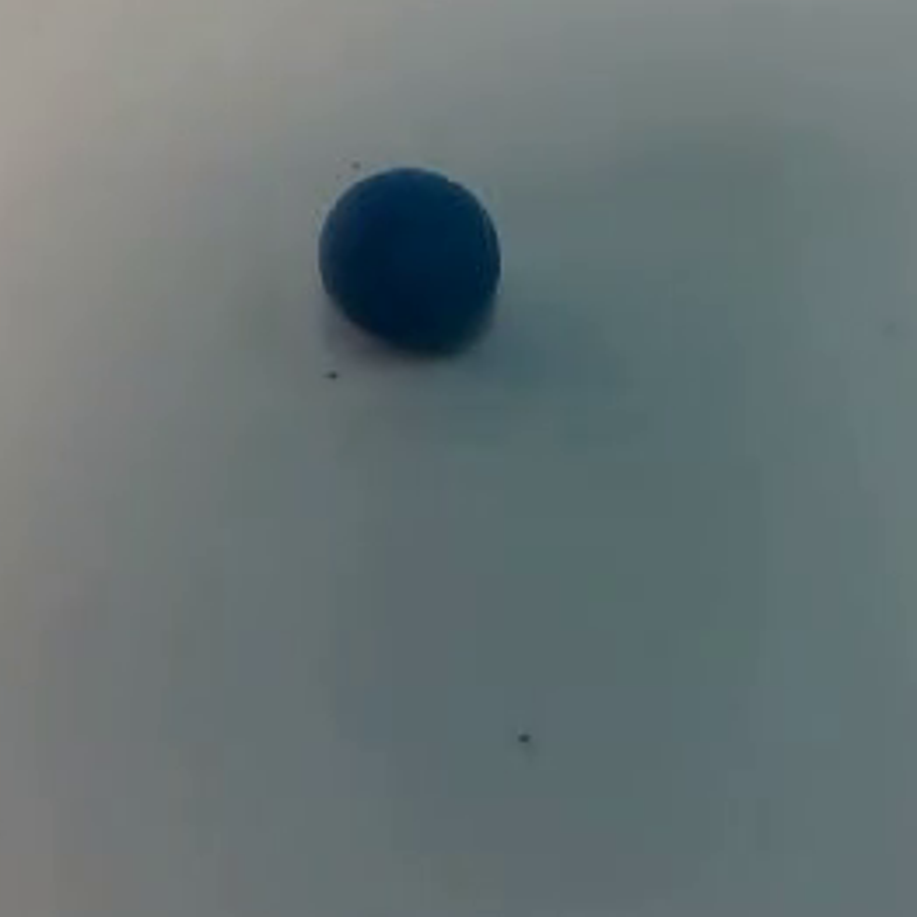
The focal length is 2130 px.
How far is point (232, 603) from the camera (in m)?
0.48
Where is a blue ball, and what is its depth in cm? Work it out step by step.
Position in the image: (407, 243)
Opposite edges: (322, 229), (495, 286)
Size in the image = sqrt((495 - 322)^2 + (286 - 229)^2) = 182 px
Physical size: about 4.3 cm
Depth = focal length * physical size / size in the image = 2130 * 4.3 / 182 = 50.3 cm
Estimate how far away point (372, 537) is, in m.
0.49
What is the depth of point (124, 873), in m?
0.44
